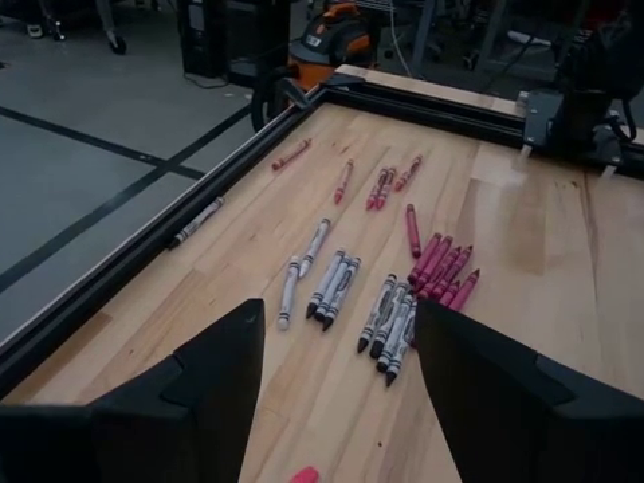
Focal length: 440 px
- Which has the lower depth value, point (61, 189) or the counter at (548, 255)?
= counter at (548, 255)
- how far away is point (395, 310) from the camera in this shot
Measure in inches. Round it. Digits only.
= 14
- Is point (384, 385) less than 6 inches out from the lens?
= No
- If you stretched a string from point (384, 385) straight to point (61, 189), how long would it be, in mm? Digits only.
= 1981
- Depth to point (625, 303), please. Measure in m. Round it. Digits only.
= 0.41
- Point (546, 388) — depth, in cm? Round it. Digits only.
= 6
